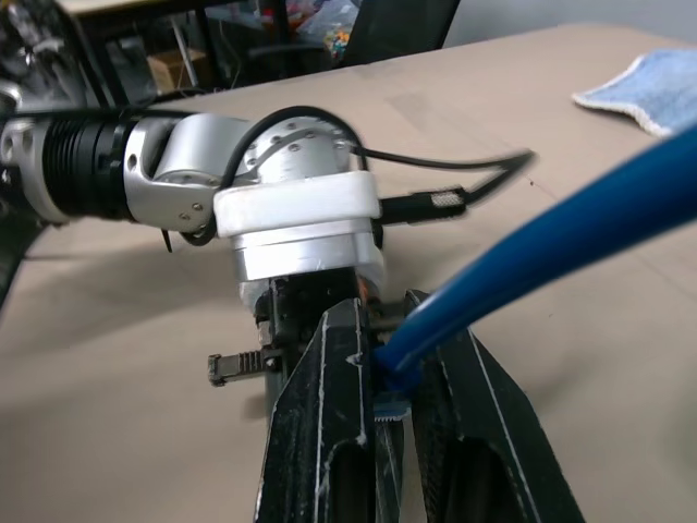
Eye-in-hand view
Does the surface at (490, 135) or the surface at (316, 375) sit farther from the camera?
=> The surface at (490, 135).
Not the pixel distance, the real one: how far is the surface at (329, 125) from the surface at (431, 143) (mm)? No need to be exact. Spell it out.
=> Two hundred twelve millimetres.
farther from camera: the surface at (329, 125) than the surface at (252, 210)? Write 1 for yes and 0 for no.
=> 1
